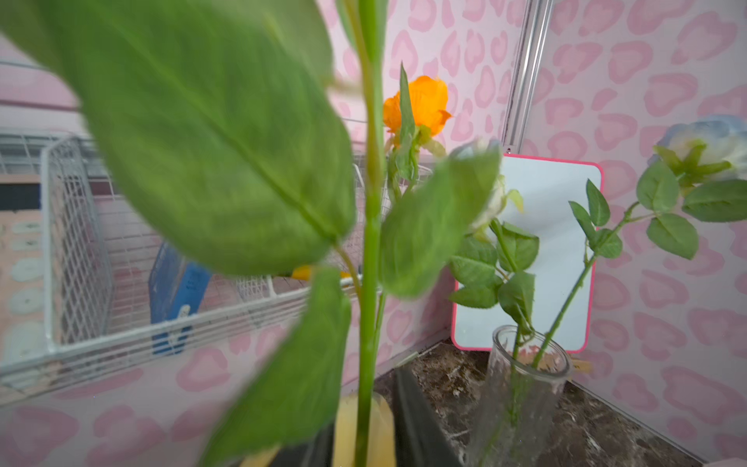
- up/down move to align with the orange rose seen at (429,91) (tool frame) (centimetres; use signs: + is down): -8.8
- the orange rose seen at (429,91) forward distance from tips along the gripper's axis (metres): 0.217
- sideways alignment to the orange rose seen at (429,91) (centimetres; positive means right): 6.2
